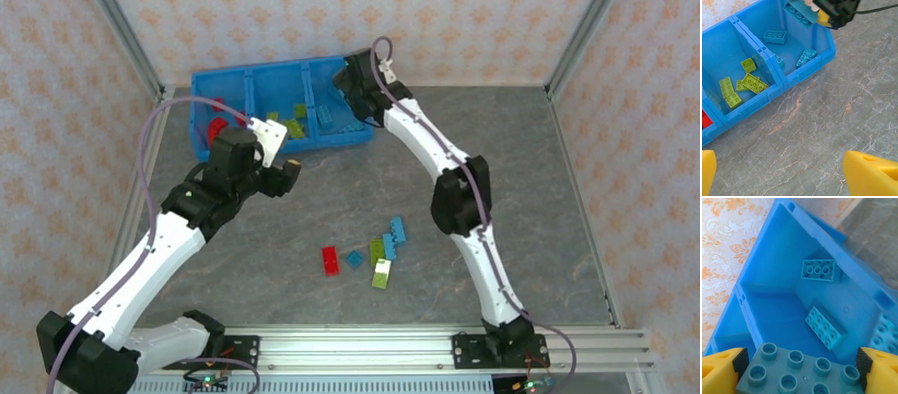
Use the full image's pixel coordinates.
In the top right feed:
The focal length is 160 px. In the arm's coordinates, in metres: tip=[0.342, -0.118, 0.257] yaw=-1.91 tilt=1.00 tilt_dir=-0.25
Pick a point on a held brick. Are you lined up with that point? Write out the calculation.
Held brick: at (799, 12)
Where the gripper would land if lowered straight down: (799, 183)
Error right in the image: about 0.028 m
Error up in the image: about 0.266 m
Image right, in the arm's axes = (cos(yaw), sin(yaw)) = (cos(-1.91), sin(-1.91)) = (-0.333, -0.943)
Image up, in the arm's axes = (-sin(yaw), cos(yaw)) = (0.943, -0.333)
Move = error right * image right + error up * image up = 0.028 * (-0.333, -0.943) + 0.266 * (0.943, -0.333) = (0.242, -0.115) m
New position = tip + move = (0.342, -0.118) + (0.242, -0.115) = (0.584, -0.233) m
Length of the move = sqrt(0.242^2 + (-0.115)^2) = 0.268 m
Lined up (within 0.02 m)? 0.268 >= 0.02, so no
